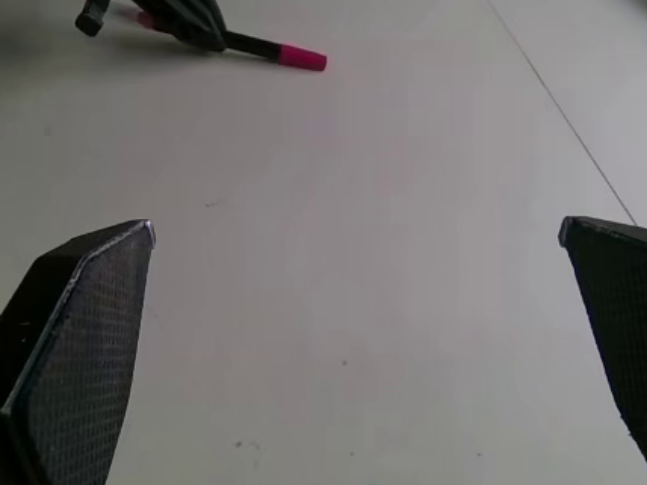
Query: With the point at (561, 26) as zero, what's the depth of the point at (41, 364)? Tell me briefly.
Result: Just about -45.5 centimeters.
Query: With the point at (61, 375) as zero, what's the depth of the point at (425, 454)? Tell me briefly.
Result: Just about 18.8 centimeters.
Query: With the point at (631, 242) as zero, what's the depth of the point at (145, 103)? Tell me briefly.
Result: Just about 26.3 centimeters.
